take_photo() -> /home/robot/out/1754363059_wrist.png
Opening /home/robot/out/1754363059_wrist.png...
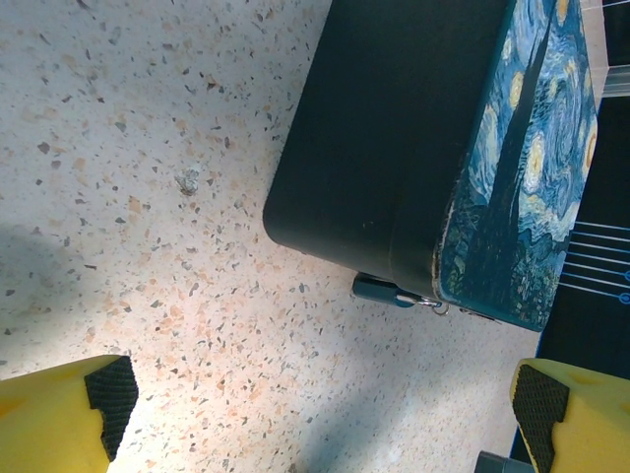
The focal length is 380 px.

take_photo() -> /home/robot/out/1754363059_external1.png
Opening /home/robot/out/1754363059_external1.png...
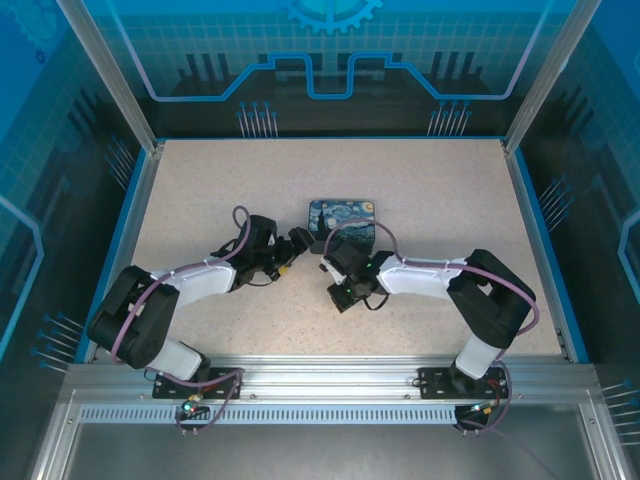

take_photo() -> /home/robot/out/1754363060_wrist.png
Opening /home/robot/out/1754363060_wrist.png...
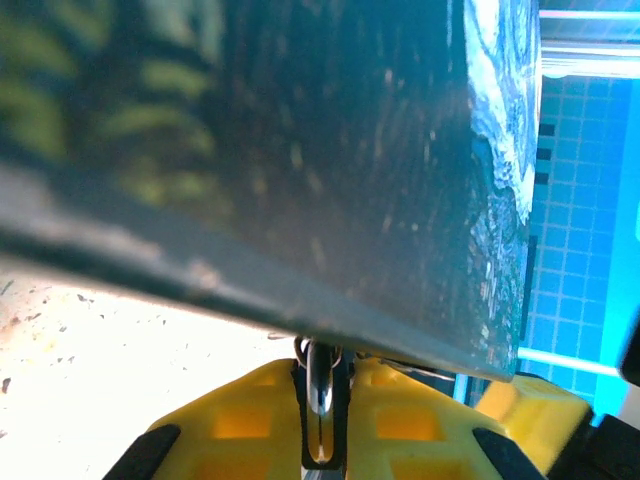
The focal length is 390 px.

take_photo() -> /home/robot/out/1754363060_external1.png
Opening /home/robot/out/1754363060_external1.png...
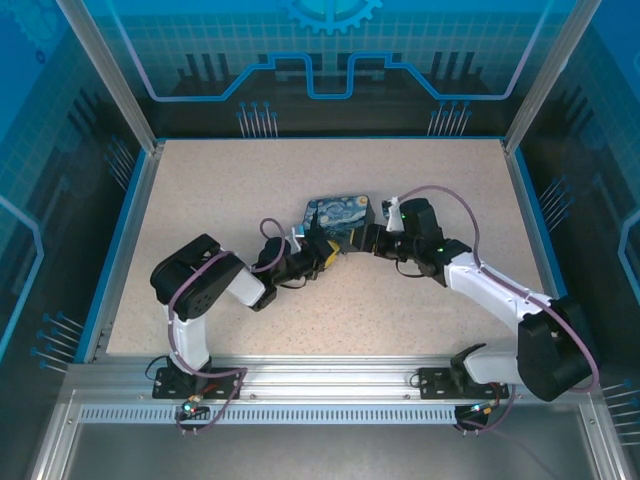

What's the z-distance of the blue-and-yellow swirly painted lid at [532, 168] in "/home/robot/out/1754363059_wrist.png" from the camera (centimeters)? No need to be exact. About 14 cm.
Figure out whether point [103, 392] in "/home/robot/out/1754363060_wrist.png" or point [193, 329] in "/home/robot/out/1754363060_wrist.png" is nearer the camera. Point [103, 392] in "/home/robot/out/1754363060_wrist.png" is in front.
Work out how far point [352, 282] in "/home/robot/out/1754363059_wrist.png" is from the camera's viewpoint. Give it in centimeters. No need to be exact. About 20 cm from the camera.
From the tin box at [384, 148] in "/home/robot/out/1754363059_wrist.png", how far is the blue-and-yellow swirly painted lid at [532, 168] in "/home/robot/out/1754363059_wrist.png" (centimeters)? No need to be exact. Around 7 cm, point to point.
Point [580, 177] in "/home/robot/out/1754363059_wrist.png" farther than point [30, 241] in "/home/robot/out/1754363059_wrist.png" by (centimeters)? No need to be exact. Roughly 12 cm.
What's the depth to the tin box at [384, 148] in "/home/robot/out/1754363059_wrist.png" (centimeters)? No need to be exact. 12 cm, roughly.
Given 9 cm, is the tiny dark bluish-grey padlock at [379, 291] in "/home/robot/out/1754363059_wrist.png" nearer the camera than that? No.
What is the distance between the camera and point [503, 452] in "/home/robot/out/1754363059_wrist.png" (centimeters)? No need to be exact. 55 cm or so.
